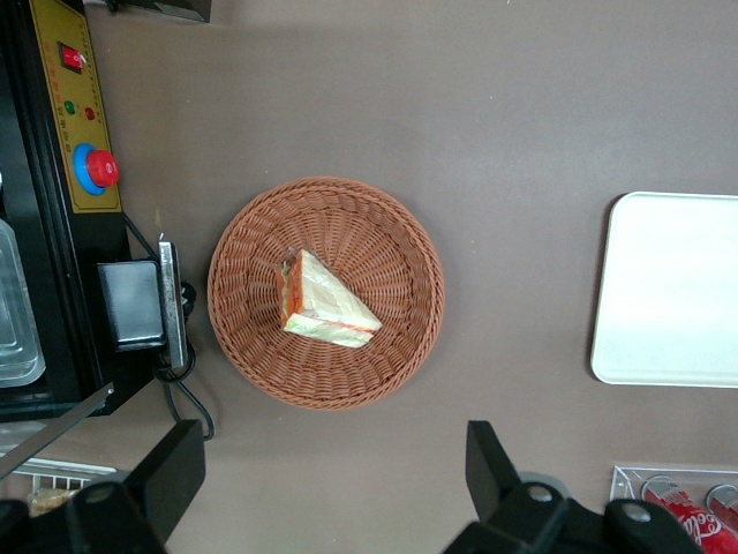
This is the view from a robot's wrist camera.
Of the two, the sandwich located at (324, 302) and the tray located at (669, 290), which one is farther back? the tray
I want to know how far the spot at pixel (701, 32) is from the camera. 55.4 cm
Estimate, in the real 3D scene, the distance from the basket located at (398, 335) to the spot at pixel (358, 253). 12.2 cm
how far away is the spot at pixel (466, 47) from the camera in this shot 55.4 cm
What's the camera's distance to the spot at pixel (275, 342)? 60.5 cm
